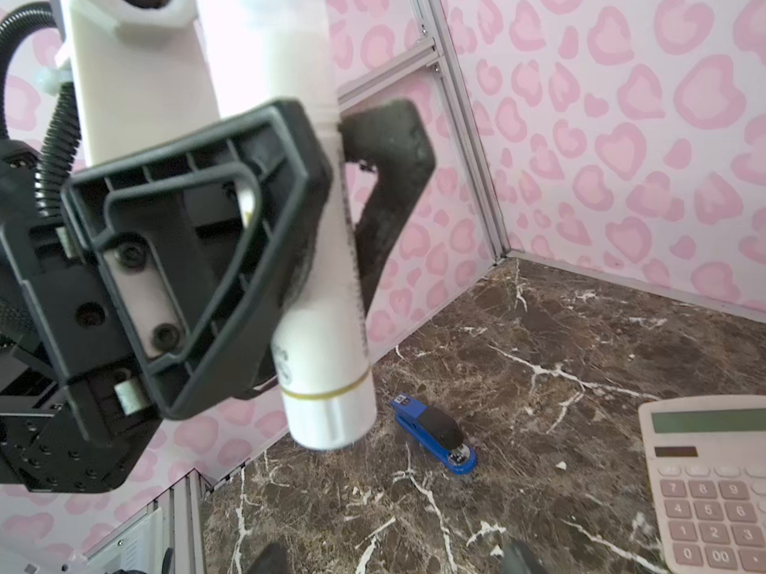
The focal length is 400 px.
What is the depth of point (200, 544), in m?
0.578
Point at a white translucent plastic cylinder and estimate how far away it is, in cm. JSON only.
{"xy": [264, 6], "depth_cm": 7.5}
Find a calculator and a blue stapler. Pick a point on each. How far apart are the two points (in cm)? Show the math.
Calculator: at (745, 510), depth: about 33.0 cm
Blue stapler: at (432, 427), depth: about 49.2 cm
Difference in the image plane: about 24.0 cm
Depth difference = 49.2 - 33.0 = 16.2 cm
Total distance = sqrt(difference in the image plane^2 + depth difference^2) = sqrt(24.0^2 + 16.2^2) = 29.0 cm
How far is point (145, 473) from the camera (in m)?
0.682
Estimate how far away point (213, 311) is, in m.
0.086
